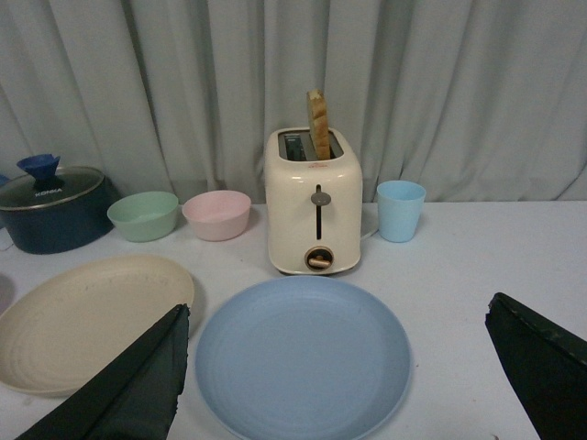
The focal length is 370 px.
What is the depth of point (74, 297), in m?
0.490
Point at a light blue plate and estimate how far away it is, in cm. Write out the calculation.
Location: (303, 357)
Endpoints: (195, 358), (411, 358)
Size in pixels = 411 - 195 = 216 px
Actual size ~ 22.4 cm
Distance = focal length * actual size / size in pixels = 370 * 22.4 / 216 = 38.4 cm
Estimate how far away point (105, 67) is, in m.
0.573
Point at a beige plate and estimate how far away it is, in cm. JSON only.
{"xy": [88, 316], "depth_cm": 46.0}
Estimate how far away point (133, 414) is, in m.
0.073
